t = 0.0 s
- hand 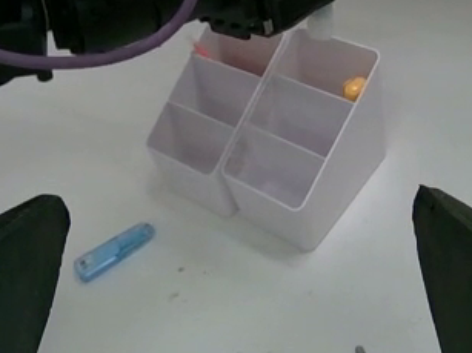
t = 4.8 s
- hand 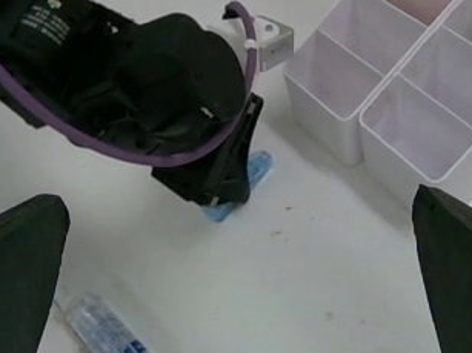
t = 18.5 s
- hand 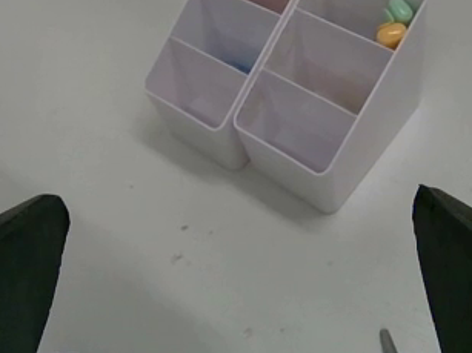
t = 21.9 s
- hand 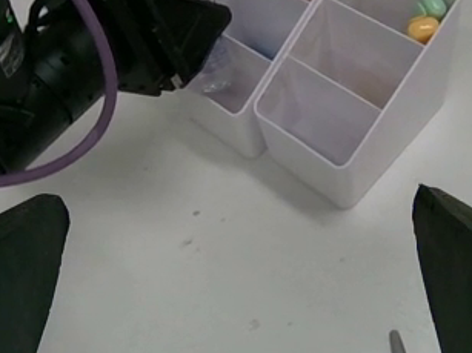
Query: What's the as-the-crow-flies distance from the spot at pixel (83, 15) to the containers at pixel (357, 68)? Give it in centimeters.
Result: Approximately 24.3 cm.
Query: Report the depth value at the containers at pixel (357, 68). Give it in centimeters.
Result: Approximately 49.2 cm.
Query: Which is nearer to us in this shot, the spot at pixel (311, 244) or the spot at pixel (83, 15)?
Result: The spot at pixel (83, 15).
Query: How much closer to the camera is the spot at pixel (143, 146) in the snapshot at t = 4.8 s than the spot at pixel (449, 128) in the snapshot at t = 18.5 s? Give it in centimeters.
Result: 10.2 cm.
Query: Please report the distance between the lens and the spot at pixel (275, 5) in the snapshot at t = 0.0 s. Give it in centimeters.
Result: Approximately 40.1 cm.
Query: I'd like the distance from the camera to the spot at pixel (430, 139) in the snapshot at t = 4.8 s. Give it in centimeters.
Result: Approximately 51.0 cm.
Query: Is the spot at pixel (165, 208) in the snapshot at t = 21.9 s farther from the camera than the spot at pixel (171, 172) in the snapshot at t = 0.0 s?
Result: No.
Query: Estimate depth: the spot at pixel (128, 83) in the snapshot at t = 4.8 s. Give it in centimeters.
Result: Approximately 37.6 cm.
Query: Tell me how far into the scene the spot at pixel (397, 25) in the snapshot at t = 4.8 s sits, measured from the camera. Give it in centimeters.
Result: Approximately 52.4 cm.
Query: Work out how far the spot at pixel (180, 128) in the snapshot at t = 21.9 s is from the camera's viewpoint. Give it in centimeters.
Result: Approximately 56.7 cm.
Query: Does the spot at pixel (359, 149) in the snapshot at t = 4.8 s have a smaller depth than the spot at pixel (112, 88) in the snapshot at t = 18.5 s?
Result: Yes.
